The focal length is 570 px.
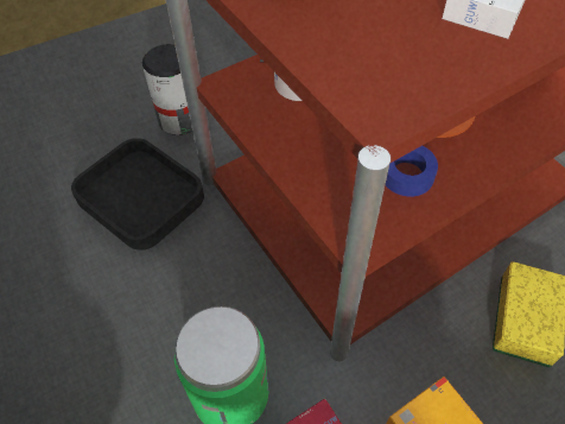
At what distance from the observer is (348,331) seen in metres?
0.585

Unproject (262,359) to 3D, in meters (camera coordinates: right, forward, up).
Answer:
(-0.018, 0.526, -0.136)

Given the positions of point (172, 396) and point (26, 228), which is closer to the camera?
point (172, 396)

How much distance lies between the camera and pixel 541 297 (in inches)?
25.60

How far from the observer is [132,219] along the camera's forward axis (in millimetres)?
767

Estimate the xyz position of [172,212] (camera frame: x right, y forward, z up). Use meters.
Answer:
(-0.148, 0.772, 0.000)

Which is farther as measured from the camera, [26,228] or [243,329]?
[26,228]

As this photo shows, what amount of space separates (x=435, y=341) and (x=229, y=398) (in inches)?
10.75

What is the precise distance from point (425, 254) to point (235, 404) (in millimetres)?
313

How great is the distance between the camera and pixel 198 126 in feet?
2.304

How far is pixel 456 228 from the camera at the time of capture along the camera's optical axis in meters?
0.734

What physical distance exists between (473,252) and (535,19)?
1.097 ft

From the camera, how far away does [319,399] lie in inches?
24.75

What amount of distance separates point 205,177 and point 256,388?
0.336m

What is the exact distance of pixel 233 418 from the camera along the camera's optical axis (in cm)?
56.6

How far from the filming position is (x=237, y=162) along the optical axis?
803 mm

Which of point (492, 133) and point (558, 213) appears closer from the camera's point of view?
point (492, 133)
